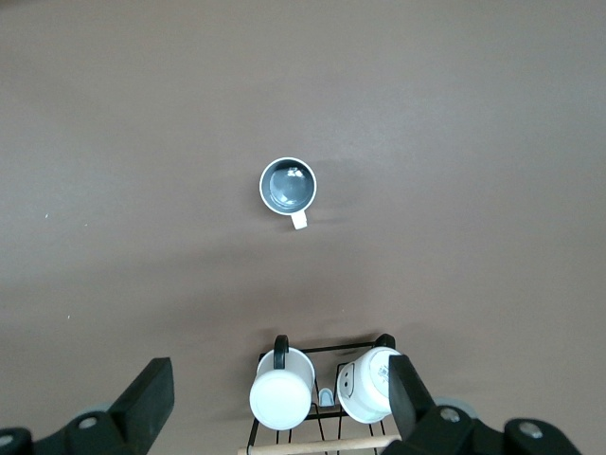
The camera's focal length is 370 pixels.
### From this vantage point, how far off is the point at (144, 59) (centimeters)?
60.2

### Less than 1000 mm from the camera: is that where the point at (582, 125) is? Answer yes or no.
yes

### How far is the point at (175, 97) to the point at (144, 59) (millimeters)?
79

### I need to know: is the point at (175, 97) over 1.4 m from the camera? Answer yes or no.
no

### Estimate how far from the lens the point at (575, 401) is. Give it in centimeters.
65.6

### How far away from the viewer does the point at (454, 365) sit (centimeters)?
65.4

